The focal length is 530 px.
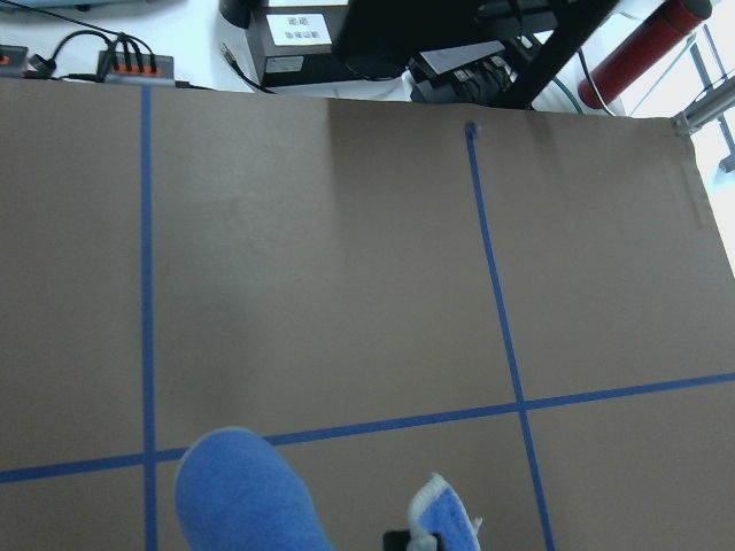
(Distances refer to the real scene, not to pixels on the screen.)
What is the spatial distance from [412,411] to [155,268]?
1.026ft

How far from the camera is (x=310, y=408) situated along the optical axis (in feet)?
1.79

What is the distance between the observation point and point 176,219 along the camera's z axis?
583 millimetres

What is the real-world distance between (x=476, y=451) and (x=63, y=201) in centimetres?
51.4

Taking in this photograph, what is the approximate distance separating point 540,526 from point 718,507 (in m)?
0.24

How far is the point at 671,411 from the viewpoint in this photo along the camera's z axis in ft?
2.13

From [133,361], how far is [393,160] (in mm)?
385

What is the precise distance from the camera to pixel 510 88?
0.74m

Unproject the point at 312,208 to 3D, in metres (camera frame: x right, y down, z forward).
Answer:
(-0.066, -0.078, 0.629)

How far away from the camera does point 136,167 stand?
1.944 ft

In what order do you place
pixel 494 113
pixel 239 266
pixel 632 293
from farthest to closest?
1. pixel 494 113
2. pixel 632 293
3. pixel 239 266

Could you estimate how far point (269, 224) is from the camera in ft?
2.00

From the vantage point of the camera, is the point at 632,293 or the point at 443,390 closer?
the point at 443,390

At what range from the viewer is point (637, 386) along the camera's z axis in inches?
25.60

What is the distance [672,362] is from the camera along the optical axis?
2.215 ft

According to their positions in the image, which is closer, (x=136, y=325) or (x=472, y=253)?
(x=136, y=325)

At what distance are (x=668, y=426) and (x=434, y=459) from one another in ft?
1.00

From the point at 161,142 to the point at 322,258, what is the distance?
0.23m

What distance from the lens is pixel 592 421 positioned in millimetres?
619

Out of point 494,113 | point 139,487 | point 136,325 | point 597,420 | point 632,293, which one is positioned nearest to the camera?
point 139,487

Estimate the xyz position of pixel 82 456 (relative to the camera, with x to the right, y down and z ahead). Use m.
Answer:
(-0.261, 0.166, 0.483)

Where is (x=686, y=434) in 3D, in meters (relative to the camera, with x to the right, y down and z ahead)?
(0.385, 0.195, 0.643)

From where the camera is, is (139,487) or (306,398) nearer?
(139,487)
